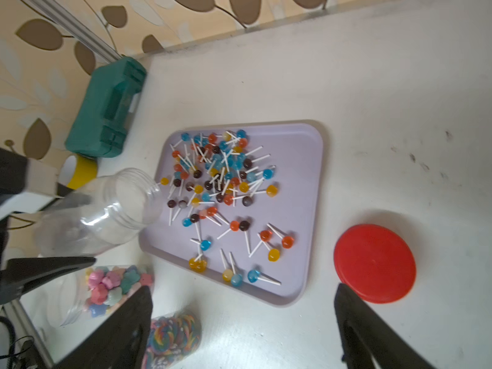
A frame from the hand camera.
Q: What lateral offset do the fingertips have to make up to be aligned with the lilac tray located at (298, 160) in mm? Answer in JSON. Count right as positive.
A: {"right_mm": 80}
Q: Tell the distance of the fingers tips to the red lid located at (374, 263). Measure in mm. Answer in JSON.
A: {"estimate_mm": 161}
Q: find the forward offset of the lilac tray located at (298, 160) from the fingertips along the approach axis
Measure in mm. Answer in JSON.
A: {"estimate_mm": 203}
